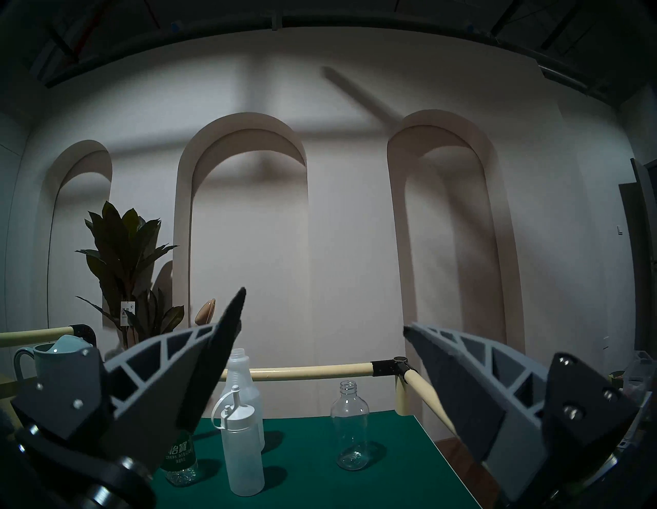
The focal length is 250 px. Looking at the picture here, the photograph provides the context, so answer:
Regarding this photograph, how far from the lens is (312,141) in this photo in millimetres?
1512

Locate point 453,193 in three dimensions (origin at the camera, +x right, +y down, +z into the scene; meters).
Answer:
(0.905, -0.432, 1.698)

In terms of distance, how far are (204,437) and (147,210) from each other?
1.420 meters

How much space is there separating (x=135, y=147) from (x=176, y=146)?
12.37 inches

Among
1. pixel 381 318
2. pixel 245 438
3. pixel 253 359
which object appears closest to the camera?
pixel 245 438

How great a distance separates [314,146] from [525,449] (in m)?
1.628

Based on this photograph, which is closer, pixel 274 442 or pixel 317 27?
pixel 274 442

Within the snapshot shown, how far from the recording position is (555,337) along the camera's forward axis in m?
1.382

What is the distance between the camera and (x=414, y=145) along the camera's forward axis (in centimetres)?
173.9

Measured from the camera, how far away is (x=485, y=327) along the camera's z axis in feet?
5.159

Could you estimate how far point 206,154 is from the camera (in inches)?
66.01

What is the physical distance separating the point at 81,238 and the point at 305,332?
1.771 m

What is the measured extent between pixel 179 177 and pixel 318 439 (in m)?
1.588

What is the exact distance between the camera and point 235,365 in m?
0.417

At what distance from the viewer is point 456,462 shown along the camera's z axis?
1198 millimetres

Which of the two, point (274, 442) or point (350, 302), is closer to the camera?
point (274, 442)

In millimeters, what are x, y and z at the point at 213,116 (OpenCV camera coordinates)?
(-717, -895, 1511)

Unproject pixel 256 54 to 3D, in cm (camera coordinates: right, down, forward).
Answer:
(-48.7, -143.4, 159.5)

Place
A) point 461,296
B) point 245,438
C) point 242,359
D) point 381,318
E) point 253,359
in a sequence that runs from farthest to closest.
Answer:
1. point 461,296
2. point 253,359
3. point 381,318
4. point 242,359
5. point 245,438

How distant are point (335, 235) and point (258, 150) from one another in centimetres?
84.6

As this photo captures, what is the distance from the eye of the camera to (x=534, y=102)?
1651mm

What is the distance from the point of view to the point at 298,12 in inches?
63.00

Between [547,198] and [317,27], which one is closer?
[547,198]
